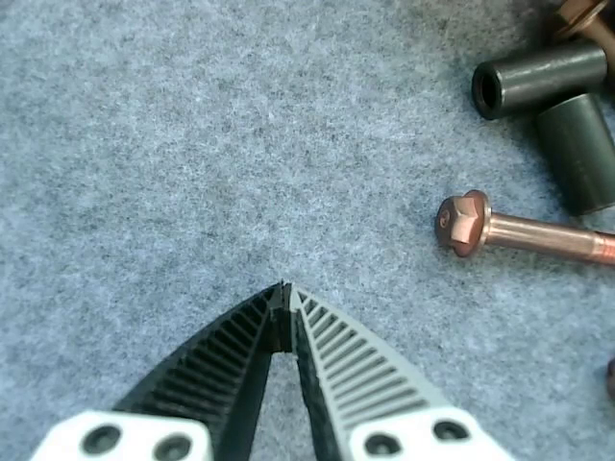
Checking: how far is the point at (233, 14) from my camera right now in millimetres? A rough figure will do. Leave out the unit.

140

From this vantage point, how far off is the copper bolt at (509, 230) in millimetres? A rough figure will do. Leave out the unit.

124

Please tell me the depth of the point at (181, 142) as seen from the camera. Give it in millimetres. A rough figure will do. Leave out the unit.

136

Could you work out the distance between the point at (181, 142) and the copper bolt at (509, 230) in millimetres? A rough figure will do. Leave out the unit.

102

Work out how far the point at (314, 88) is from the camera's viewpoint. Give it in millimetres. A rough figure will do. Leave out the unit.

139

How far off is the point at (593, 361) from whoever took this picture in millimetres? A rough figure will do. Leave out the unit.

135

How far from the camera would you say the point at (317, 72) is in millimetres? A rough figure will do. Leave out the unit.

139

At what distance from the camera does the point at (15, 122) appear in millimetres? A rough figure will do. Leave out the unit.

135

